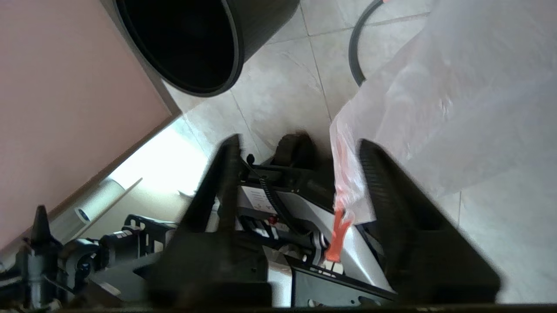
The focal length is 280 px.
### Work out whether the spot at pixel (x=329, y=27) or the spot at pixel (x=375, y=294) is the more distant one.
the spot at pixel (x=329, y=27)

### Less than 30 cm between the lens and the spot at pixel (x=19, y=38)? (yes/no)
no

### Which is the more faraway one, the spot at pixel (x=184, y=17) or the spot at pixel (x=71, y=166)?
the spot at pixel (x=71, y=166)

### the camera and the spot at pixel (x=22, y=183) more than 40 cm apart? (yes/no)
yes

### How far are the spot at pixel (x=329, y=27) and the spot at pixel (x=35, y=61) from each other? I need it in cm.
approx. 75.9 cm

